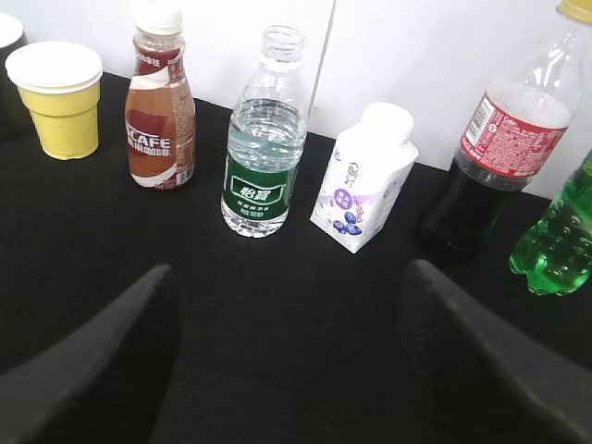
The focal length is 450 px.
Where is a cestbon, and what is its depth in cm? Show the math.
Location: (264, 139)
Opposite edges: (244, 236), (289, 26)
Apparent size = sqrt((289 - 244)^2 + (236 - 26)^2) = 215 px
Real size ≈ 16.6 cm
Depth = focal length * real size / apparent size = 450 * 16.6 / 215 = 34.7 cm
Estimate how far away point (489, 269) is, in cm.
40.4
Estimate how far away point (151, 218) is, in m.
0.38
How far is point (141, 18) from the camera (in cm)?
32.0
